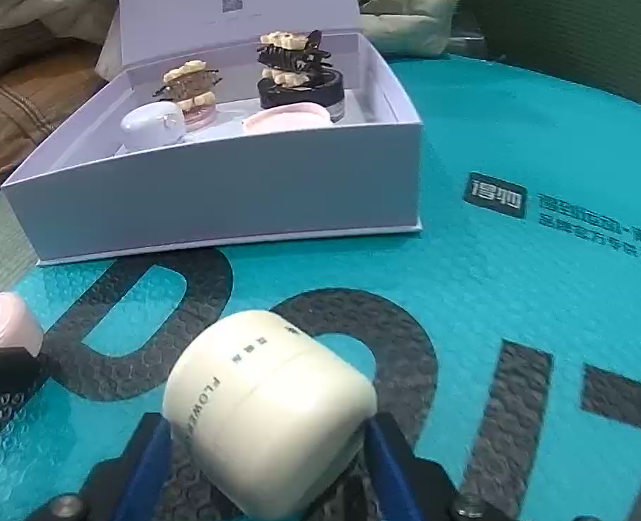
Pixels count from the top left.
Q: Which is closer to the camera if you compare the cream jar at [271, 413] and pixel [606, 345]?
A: cream jar at [271, 413]
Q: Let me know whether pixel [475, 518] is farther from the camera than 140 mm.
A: no
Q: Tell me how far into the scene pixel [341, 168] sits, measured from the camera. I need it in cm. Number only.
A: 19.4
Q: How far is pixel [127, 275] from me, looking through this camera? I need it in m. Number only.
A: 0.211
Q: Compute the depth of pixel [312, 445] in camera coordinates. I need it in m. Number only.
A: 0.097
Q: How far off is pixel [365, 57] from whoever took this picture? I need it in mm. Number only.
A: 327
